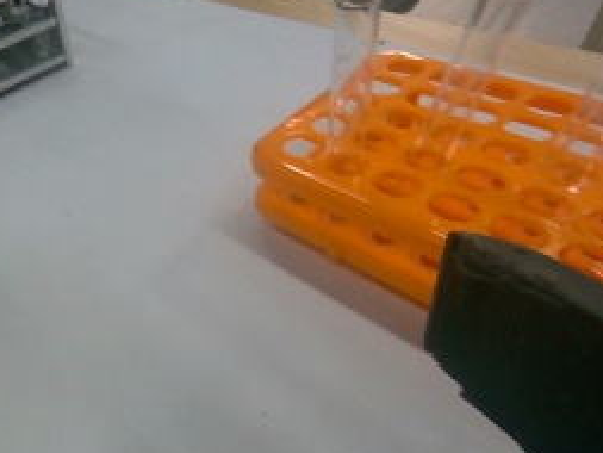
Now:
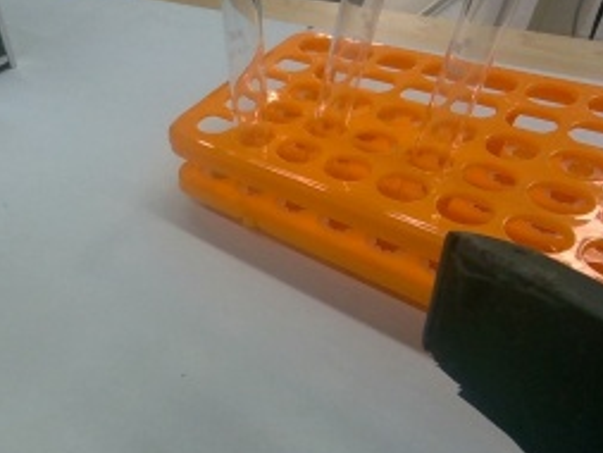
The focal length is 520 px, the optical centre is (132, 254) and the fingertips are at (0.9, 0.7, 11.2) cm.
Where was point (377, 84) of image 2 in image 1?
[481, 115]
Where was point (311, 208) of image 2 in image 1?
[400, 242]
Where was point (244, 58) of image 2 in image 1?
[348, 82]
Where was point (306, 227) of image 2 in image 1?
[395, 262]
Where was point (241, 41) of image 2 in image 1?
[348, 64]
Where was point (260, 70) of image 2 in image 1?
[363, 94]
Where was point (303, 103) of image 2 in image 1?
[398, 131]
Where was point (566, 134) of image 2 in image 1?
out of view
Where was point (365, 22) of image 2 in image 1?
[487, 51]
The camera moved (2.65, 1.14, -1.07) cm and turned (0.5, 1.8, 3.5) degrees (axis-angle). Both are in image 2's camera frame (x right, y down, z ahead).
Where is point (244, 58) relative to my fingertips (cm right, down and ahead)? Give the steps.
In image 1: (348, 82)
Lens distortion: small
Corrected for the turn = (348, 82) rotated by (-0.5, -1.8, -3.5) degrees = (318, 77)
Disparity in x = 318 - 244 = 74 px
Pixels from centre = 318 - 132 = 186 px
Depth = (focal length * move right - pixels from centre * move ahead) / disparity = (520 * 2.65 - 186 * (-1.07)) / 74 = (1378 - (-199.02)) / 74 = 1577.02 / 74 = 21.3 cm
Right of the camera = (x - centre x) * depth / focal length = (244 - 132) * 21.3 / 520 = 4.6 cm
Down from the camera = (y - centre y) * depth / focal length = (58 - 254) * 21.3 / 520 = -8.0 cm
Offset = (right, down, depth) - fingertips = (4.6, -8.0, 21.3) - (0.9, 0.7, 11.2) = (3.7, -8.7, 10.1) cm
Would the fingertips close on that exact spot? no
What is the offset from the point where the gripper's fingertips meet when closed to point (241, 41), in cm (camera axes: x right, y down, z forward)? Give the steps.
In image 1: (348, 64)
Lens distortion: small
Corrected for the turn = (348, 64) rotated by (-0.5, -1.8, -3.5) degrees = (317, 59)
Disparity in x = 317 - 241 = 76 px
Pixels from centre = 317 - 132 = 185 px
Depth = (focal length * move right - pixels from centre * move ahead) / disparity = (520 * 2.65 - 185 * (-1.07)) / 76 = (1378 - (-197.95)) / 76 = 1575.95 / 76 = 20.7 cm
Right of the camera = (x - centre x) * depth / focal length = (241 - 132) * 20.7 / 520 = 4.3 cm
Down from the camera = (y - centre y) * depth / focal length = (41 - 254) * 20.7 / 520 = -8.5 cm
Offset = (right, down, depth) - fingertips = (4.3, -8.5, 20.7) - (0.9, 0.7, 11.2) = (3.4, -9.2, 9.5) cm
Would the fingertips close on that exact spot? no
